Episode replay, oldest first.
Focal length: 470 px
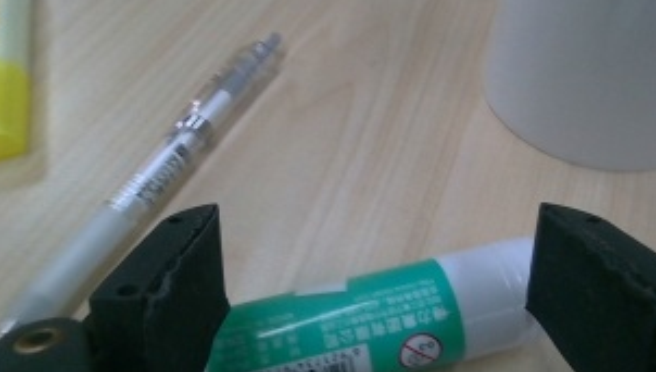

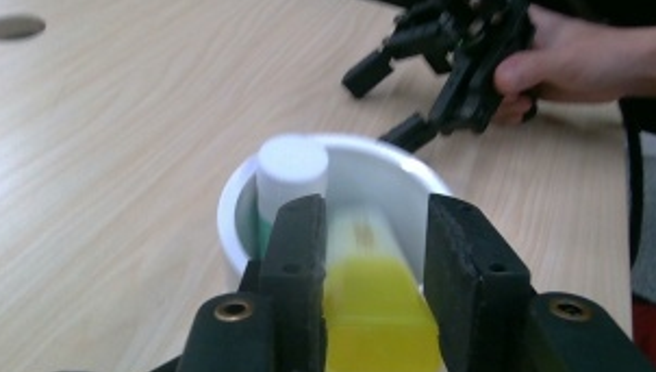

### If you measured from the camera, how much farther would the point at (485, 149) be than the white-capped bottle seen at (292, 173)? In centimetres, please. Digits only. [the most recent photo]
19.5

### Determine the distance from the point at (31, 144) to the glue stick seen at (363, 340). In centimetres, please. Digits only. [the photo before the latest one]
14.5

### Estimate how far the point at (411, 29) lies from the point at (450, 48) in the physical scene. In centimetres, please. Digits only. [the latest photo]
3.6

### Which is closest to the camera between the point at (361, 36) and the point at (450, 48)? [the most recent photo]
point at (450, 48)

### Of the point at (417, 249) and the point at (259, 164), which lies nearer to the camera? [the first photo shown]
point at (417, 249)

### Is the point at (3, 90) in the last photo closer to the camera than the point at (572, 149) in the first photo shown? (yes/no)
no

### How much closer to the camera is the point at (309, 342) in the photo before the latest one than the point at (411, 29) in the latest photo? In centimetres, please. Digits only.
25.6

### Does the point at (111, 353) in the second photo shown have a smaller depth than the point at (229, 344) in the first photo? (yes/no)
no

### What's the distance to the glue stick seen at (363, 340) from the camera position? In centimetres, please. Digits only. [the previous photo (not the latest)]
10.2

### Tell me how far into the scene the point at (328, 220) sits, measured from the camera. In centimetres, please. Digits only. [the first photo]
14.8

